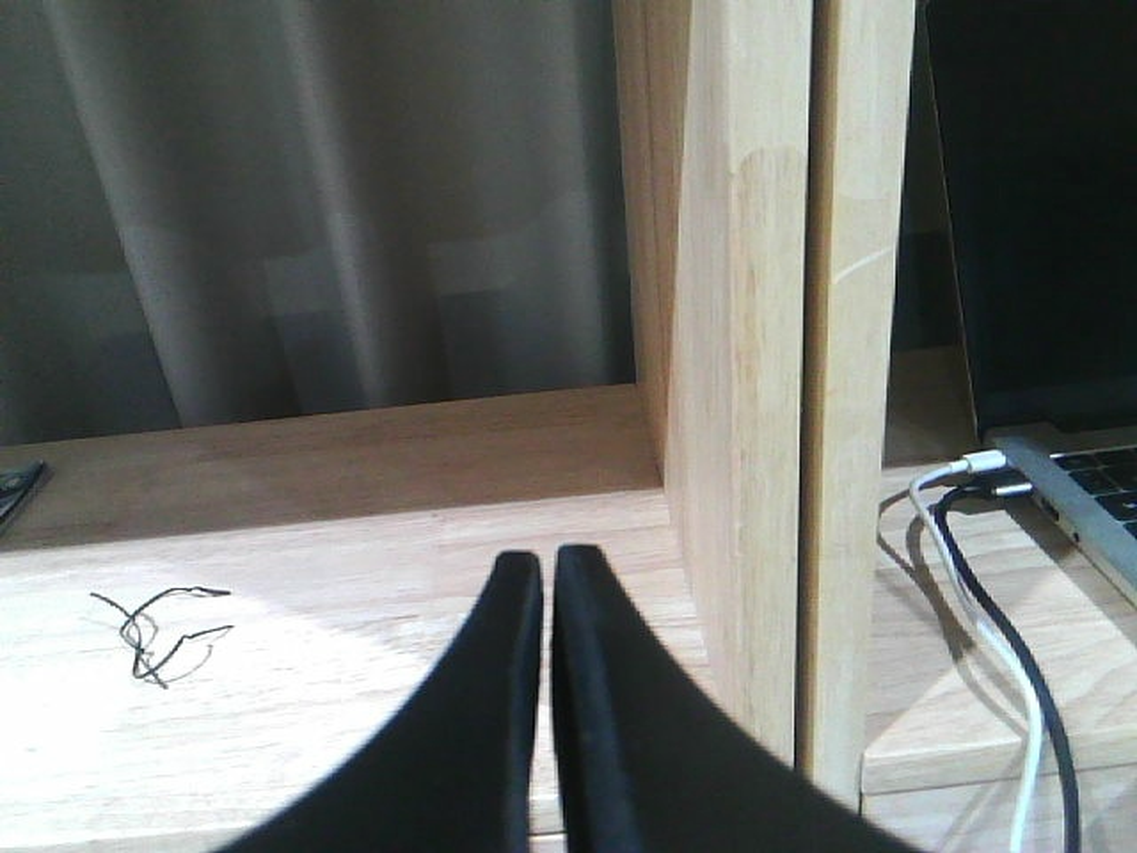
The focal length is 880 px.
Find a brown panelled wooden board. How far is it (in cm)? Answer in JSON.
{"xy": [862, 61], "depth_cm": 20.1}
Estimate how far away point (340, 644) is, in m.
0.36
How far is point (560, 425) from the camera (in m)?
0.52
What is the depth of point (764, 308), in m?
0.22
